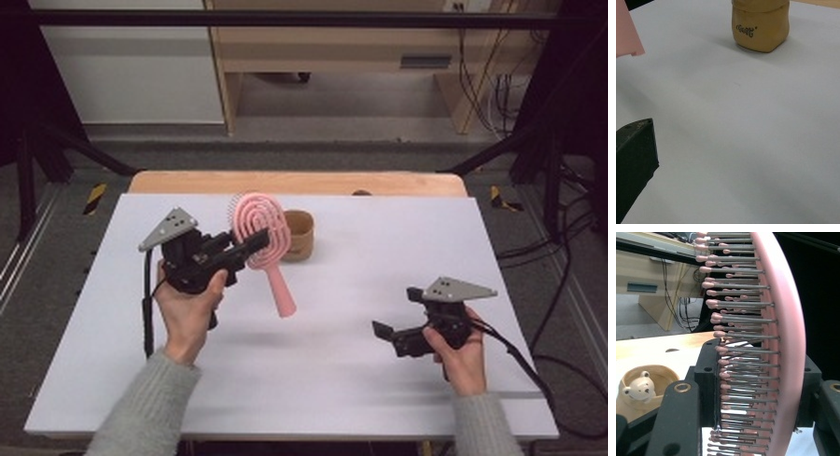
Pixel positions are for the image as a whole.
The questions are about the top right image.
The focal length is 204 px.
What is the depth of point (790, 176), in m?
0.165
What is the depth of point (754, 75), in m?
0.261
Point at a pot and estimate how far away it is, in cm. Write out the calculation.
Position in the image: (762, 27)
Edge pixels: (732, 26), (789, 26)
Size in pixels = 789 - 732 = 57 px
Real size ≈ 8.0 cm
Distance from the camera = focal length × real size / size in pixels = 204 × 8.0 / 57 = 28.6 cm
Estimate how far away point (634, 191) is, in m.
0.075
